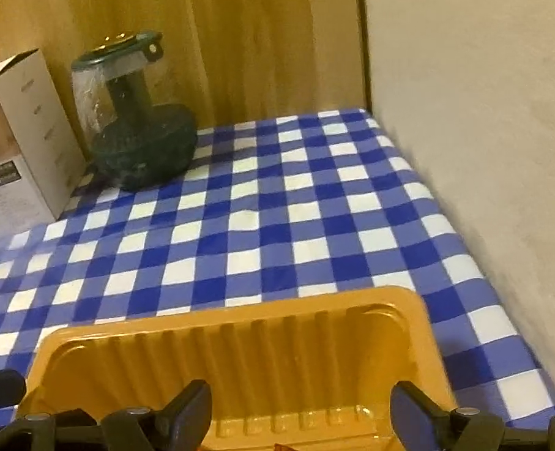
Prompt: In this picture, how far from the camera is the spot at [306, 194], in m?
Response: 0.435 m

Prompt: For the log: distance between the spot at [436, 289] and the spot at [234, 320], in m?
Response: 0.154 m

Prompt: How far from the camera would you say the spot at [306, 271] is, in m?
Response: 0.348 m

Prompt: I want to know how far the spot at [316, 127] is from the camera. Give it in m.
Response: 0.556 m

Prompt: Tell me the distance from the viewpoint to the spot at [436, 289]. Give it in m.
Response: 0.305 m

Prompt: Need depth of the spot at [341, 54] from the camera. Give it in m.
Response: 0.553 m

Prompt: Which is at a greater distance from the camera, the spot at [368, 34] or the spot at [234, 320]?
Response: the spot at [368, 34]

